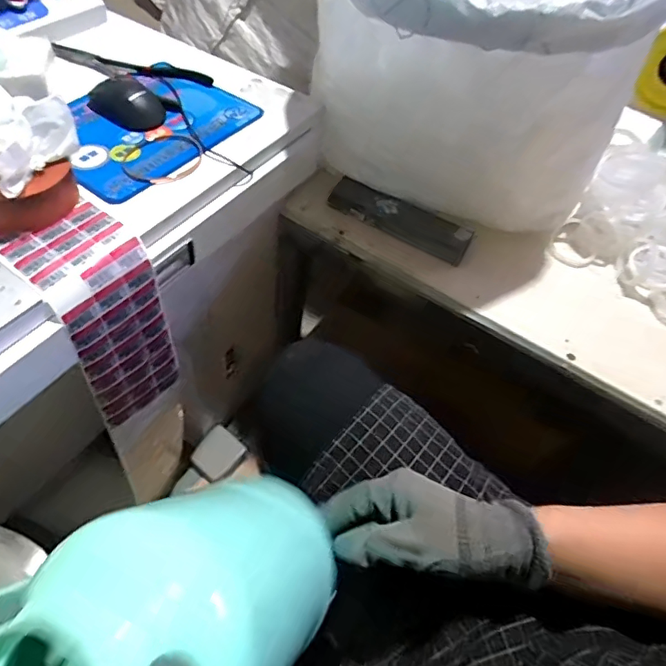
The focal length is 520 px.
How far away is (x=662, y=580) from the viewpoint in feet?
1.33

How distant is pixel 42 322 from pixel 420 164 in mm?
464

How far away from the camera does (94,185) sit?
523mm

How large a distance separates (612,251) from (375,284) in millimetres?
337

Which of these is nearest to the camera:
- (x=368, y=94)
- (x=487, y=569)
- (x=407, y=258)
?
(x=487, y=569)

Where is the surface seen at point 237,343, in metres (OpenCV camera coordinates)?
(-0.160, 0.015, 0.858)

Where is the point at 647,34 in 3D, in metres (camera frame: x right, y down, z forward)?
(0.302, -0.290, 0.508)

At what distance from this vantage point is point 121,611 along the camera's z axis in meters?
0.23

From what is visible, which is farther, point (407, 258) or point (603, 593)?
point (407, 258)

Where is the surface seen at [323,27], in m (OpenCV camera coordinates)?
(-0.011, -0.346, 0.562)

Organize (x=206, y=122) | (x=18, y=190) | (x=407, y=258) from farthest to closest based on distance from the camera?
1. (x=407, y=258)
2. (x=206, y=122)
3. (x=18, y=190)

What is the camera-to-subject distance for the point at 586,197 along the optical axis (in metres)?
0.77

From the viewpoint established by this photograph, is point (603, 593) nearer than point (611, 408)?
Yes

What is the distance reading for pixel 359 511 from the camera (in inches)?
16.80

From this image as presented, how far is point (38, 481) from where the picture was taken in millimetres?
955

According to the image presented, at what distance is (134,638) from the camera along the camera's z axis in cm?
22.4

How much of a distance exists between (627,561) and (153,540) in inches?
12.98

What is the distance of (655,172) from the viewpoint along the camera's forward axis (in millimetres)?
767

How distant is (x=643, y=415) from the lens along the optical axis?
62.8cm

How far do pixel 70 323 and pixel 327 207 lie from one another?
0.38 metres

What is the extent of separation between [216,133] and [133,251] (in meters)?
0.21

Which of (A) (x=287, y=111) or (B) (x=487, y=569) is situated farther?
(A) (x=287, y=111)

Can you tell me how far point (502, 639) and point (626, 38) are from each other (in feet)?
1.74
